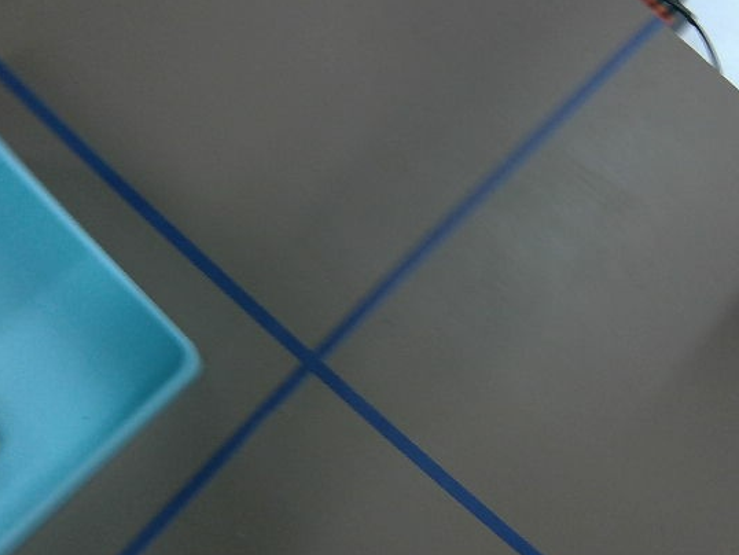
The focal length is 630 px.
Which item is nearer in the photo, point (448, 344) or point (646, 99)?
point (448, 344)

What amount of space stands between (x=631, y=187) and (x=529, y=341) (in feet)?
0.49

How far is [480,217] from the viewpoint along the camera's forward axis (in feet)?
1.57

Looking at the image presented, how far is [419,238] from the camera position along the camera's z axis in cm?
47.2

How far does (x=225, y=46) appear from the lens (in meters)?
0.48

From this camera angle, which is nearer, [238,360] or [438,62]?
[238,360]

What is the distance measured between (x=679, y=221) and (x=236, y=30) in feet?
1.22

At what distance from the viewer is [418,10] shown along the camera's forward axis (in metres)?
0.50

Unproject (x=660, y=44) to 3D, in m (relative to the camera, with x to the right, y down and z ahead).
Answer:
(0.238, -0.191, 0.513)

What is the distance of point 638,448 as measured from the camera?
0.46 meters

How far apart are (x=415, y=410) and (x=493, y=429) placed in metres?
0.06

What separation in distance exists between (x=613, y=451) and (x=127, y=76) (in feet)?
1.48

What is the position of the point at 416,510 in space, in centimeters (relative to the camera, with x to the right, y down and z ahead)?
(3.3, 16.2, 44.1)

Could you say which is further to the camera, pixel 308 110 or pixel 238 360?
pixel 308 110

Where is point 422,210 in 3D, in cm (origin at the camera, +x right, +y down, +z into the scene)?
(4.0, -5.0, 47.6)

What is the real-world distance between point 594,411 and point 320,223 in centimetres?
24.4

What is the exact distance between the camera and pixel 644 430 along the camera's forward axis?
1.513 feet

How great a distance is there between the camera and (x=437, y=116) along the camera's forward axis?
488mm

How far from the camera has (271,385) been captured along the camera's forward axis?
447 mm

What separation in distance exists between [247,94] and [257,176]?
65mm

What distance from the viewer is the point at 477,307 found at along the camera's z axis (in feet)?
1.53
